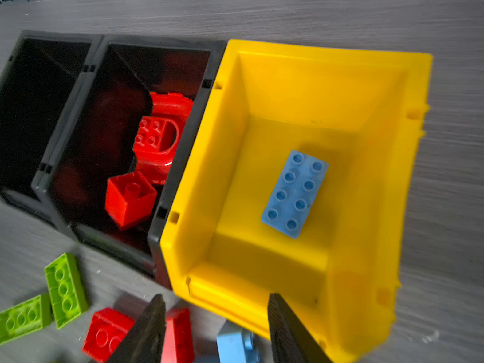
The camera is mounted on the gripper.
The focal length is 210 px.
<question>Is the yellow container seen at x=334, y=104 on the right-hand or left-hand side of the blue lego seen at x=238, y=352 in this picture? Answer in JSON.</question>
<answer>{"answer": "right"}</answer>
<question>In camera-relative terms, what left/right, up/down and forward/back movement carries the studs-up blue brick seen at x=295, y=191 to the position of the blue lego seen at x=238, y=352? Answer in centimeters. Use signs: + is right and down and forward. Answer in JSON.</question>
<answer>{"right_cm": -4.8, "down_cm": 10.5, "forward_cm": -2.2}</answer>
<question>do the fingertips overshoot the yellow container seen at x=334, y=104 when the gripper goes 8 cm forward? Answer in JSON.</question>
<answer>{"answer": false}</answer>
<question>Image-space vertical direction of the blue lego seen at x=238, y=352 relative to the yellow container seen at x=334, y=104: up or down? Answer in JSON.</question>
<answer>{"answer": "down"}</answer>
